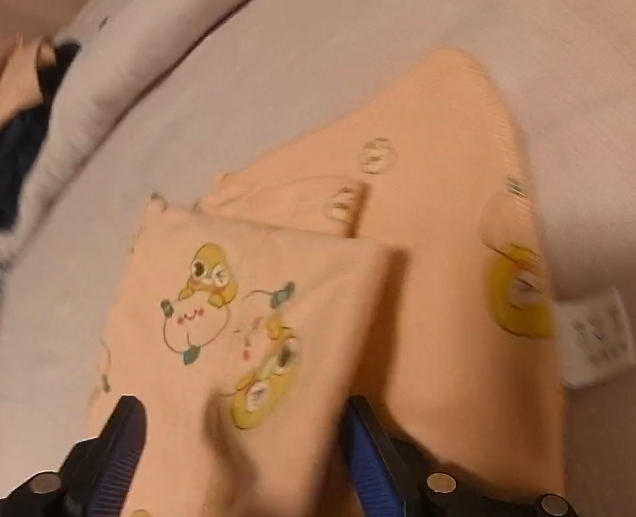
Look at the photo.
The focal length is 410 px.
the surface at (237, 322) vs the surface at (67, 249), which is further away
surface at (67, 249)
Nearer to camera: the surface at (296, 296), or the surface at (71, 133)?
surface at (296, 296)
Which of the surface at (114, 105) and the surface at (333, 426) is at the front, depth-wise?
surface at (333, 426)
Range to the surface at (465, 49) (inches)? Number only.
5.8
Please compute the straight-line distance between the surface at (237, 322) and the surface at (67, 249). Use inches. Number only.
14.6
